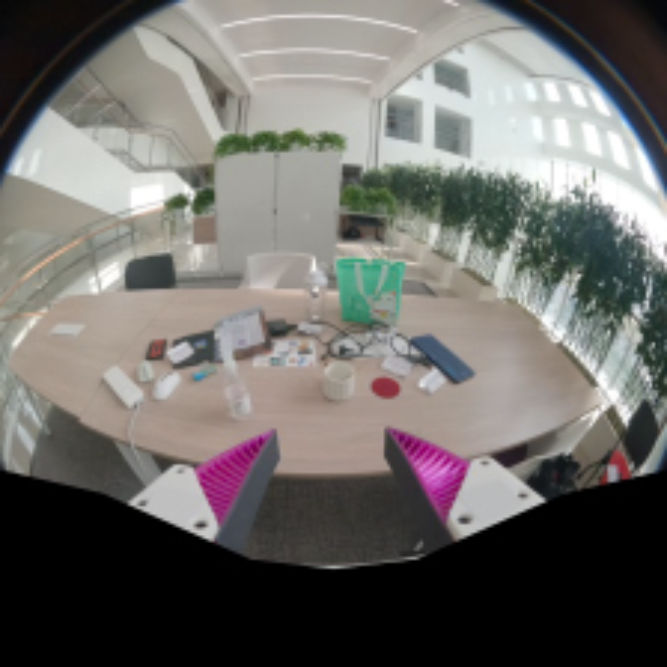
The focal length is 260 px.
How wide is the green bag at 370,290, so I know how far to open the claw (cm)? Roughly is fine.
I'd say 23cm.
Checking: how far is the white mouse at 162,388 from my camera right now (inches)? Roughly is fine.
Approximately 24in.
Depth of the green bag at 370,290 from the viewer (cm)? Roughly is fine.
The depth is 99cm.
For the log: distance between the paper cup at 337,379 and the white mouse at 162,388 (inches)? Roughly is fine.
It's about 21in.
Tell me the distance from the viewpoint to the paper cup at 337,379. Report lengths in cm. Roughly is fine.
Approximately 74cm.
